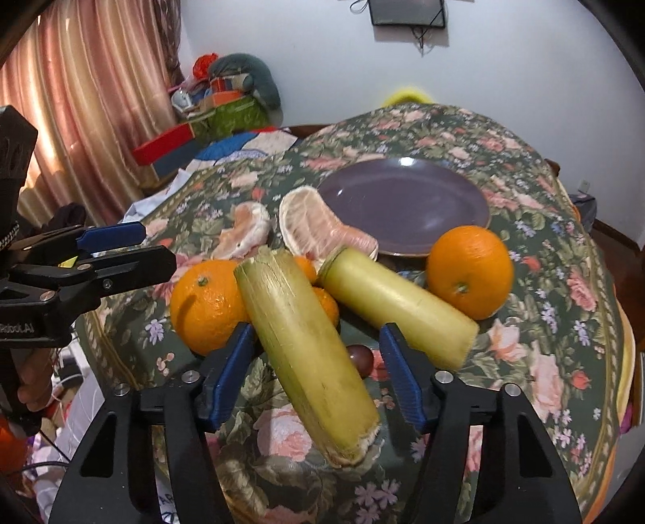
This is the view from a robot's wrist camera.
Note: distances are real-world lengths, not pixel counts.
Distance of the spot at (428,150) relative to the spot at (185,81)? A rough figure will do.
79 inches.
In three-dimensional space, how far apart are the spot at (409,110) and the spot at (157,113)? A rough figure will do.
66 inches.
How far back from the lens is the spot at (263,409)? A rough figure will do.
5 inches.
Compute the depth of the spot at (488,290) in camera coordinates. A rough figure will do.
5 inches.
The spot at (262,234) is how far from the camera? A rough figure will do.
9 inches.
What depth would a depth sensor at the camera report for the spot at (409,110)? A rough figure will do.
20 inches.
